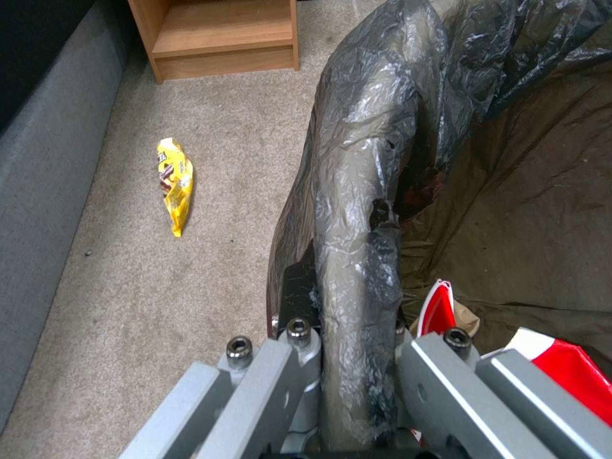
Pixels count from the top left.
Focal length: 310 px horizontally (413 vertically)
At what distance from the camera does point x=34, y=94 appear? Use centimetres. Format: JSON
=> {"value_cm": 54.5}
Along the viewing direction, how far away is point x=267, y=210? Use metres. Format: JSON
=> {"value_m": 0.630}
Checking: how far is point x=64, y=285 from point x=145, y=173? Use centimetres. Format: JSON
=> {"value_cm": 22.9}
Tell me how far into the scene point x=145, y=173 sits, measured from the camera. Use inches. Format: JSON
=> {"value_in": 27.4}
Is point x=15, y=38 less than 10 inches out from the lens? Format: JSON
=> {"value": false}
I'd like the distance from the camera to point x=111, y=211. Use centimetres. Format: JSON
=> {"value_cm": 65.0}
